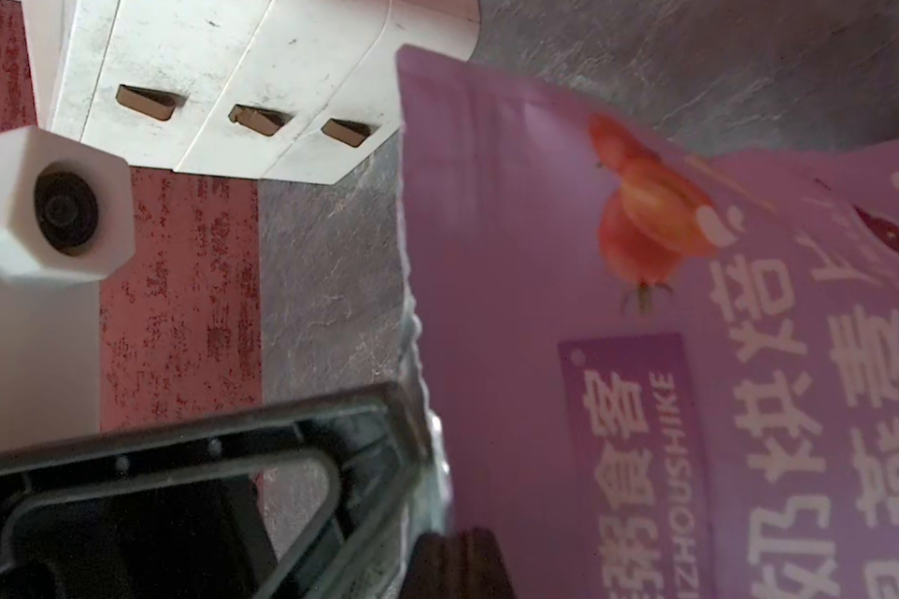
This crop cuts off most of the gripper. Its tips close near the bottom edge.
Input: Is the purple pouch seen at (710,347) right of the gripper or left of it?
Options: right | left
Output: right
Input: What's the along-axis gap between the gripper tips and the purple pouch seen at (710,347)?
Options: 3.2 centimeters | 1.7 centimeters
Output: 3.2 centimeters
